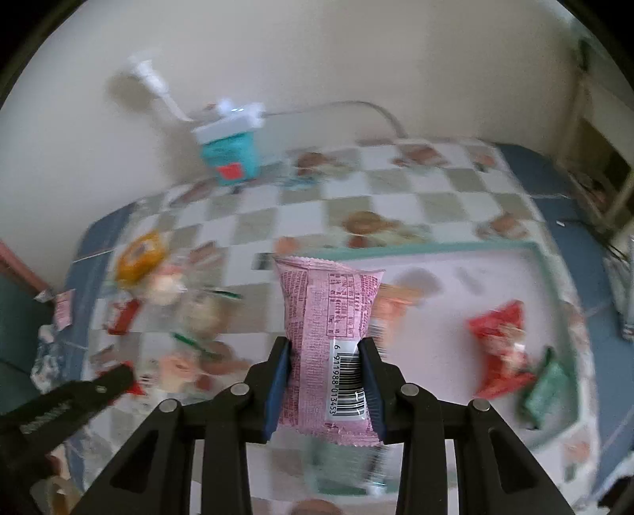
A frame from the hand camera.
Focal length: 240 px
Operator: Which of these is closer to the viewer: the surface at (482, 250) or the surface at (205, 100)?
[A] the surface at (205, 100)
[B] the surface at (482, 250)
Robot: [B] the surface at (482, 250)
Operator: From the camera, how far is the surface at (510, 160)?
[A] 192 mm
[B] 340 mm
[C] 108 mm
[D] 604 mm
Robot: [B] 340 mm
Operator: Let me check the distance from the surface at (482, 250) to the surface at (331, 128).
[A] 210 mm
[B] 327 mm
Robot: [B] 327 mm
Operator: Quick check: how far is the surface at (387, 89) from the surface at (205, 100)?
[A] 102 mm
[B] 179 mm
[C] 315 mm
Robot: [C] 315 mm
